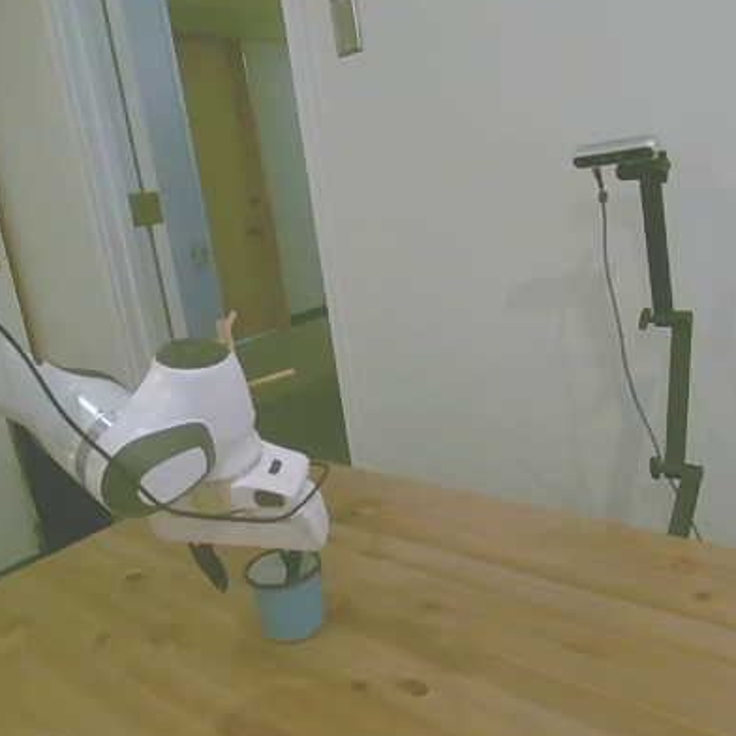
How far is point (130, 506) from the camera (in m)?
0.652
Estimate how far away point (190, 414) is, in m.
0.677
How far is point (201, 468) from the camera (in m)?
0.686
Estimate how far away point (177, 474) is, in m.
0.667
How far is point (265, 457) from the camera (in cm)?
77.7
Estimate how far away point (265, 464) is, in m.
0.769
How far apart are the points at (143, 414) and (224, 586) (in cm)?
31.4
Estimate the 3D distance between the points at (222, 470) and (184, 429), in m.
0.080
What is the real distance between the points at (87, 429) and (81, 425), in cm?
1.0
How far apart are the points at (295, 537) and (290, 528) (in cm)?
1.4
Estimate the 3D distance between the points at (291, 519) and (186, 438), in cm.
17.6
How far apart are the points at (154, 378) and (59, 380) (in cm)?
10.0
